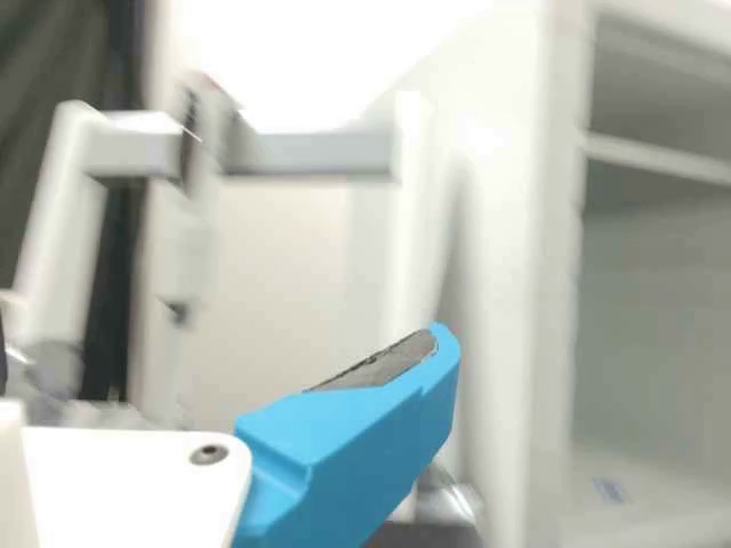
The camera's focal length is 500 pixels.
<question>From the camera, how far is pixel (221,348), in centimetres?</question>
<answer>121.2 centimetres</answer>
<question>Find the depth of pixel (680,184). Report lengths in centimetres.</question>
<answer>49.6 centimetres</answer>
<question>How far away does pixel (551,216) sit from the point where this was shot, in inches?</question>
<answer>12.2 inches</answer>
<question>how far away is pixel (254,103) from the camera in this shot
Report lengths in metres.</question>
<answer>1.168 metres</answer>
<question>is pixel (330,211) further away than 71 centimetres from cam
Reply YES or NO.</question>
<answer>YES</answer>
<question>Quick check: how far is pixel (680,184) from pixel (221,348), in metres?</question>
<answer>1.015 metres</answer>
